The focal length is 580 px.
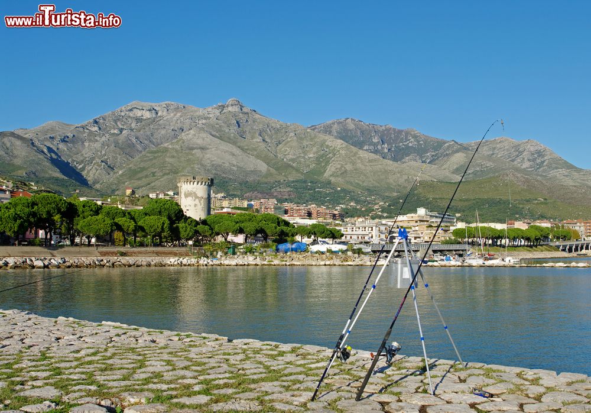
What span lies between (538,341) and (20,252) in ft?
167

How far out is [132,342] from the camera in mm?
13070

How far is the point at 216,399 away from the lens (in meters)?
8.15

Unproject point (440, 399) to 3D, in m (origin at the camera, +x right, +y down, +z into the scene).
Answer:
(2.12, 2.81, 8.51)

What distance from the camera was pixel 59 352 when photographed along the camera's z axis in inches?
452

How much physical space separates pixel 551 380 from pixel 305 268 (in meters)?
56.4

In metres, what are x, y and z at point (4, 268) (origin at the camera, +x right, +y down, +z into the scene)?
(-25.13, 5.33, 50.28)

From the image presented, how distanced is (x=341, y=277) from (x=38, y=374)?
42.7m

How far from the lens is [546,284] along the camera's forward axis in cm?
4406

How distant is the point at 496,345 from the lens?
55.6 feet

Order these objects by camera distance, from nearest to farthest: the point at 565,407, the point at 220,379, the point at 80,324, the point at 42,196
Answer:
the point at 565,407
the point at 220,379
the point at 80,324
the point at 42,196

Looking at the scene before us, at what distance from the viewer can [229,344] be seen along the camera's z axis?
1329 cm

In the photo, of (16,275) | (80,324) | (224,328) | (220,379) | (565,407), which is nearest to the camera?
(565,407)

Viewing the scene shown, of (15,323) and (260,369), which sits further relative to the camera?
(15,323)

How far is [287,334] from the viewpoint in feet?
58.9

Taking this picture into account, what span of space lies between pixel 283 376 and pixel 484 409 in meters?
3.35

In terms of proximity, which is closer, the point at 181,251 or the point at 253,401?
the point at 253,401

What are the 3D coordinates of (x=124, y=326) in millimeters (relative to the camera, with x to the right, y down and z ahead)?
(-4751, 3323, 16172)

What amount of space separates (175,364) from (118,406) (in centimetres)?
288

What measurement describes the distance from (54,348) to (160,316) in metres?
10.0

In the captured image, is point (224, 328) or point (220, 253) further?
point (220, 253)

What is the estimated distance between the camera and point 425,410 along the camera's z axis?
789 centimetres

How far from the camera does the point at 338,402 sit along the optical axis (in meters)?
8.23
